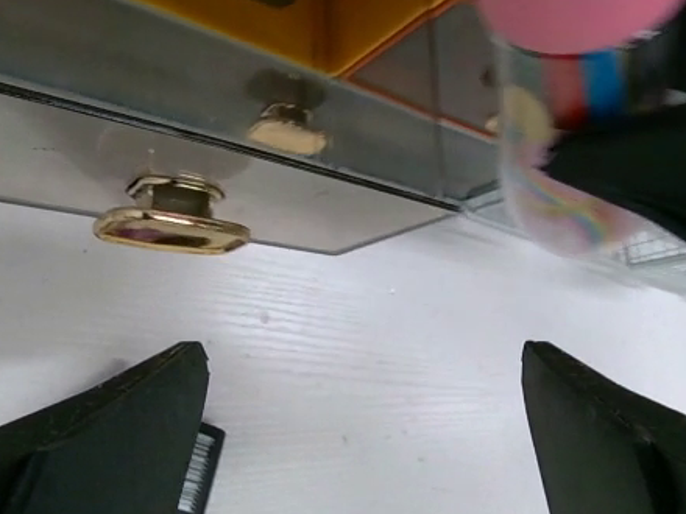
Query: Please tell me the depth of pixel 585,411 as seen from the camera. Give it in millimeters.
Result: ~97 millimetres.
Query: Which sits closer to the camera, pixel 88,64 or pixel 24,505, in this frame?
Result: Pixel 24,505.
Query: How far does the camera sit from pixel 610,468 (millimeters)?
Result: ~86 millimetres.
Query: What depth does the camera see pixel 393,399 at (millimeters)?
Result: ~352 millimetres.
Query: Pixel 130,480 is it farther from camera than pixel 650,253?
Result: No.
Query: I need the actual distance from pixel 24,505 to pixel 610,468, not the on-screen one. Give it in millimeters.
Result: ~80 millimetres.
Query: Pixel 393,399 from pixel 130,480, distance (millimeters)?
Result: ~259 millimetres.
